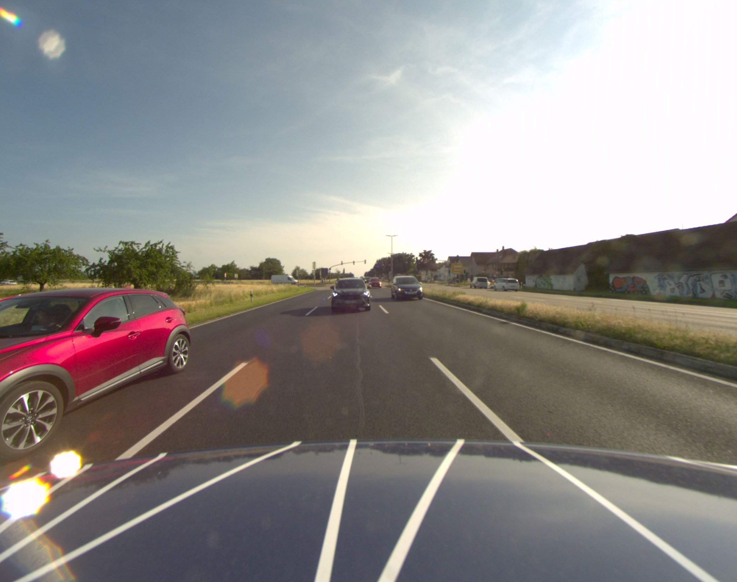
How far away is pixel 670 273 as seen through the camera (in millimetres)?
30658

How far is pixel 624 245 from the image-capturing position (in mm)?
38143

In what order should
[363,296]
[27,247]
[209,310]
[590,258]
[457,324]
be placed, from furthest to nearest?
1. [590,258]
2. [27,247]
3. [209,310]
4. [363,296]
5. [457,324]

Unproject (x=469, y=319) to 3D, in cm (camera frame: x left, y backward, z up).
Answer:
(-373, -1210, -105)

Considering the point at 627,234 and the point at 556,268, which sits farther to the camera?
the point at 556,268

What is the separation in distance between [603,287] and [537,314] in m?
39.3

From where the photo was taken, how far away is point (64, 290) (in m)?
33.7

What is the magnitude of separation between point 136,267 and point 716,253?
159ft

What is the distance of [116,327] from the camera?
4.51 m

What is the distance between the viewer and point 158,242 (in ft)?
91.7

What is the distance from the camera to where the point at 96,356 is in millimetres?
3586

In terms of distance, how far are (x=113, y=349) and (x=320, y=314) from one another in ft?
36.4

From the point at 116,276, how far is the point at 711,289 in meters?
50.2

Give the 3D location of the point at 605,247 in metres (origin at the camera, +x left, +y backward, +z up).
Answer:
(-29.80, -41.46, 5.52)

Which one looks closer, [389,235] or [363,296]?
[363,296]

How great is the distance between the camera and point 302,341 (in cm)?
863

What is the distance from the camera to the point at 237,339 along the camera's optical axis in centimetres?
913

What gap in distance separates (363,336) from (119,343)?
5953 millimetres

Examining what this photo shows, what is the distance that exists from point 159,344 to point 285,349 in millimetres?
3118

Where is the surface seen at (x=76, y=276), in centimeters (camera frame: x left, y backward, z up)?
(2908, -3007, 147)

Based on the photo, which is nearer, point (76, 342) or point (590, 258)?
point (76, 342)

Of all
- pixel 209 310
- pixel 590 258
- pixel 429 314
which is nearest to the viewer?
pixel 429 314

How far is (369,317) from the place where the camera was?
528 inches
